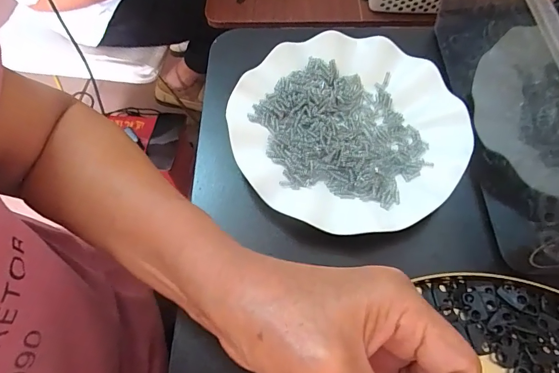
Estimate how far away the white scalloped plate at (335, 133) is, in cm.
31.8
